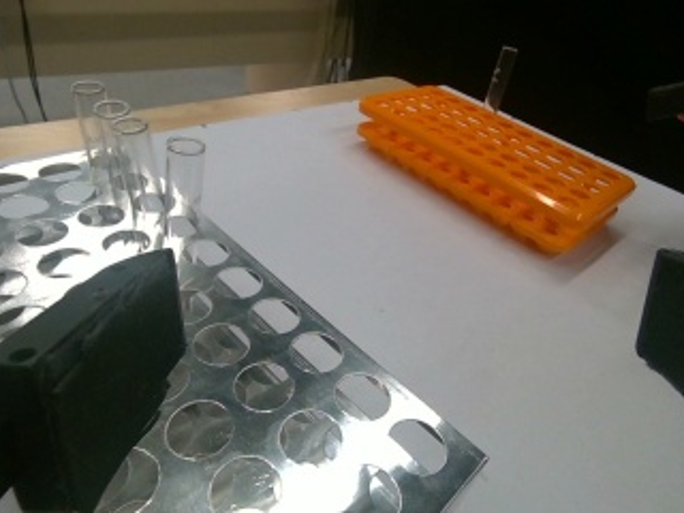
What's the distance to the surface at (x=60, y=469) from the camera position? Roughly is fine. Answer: 6 centimeters
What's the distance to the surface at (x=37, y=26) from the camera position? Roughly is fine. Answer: 129 centimeters
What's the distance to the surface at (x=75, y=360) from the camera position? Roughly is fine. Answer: 6 centimeters
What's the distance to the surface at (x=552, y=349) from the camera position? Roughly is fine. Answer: 29 centimeters
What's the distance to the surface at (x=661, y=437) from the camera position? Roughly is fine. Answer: 25 centimeters
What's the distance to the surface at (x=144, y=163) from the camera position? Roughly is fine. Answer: 21 centimeters
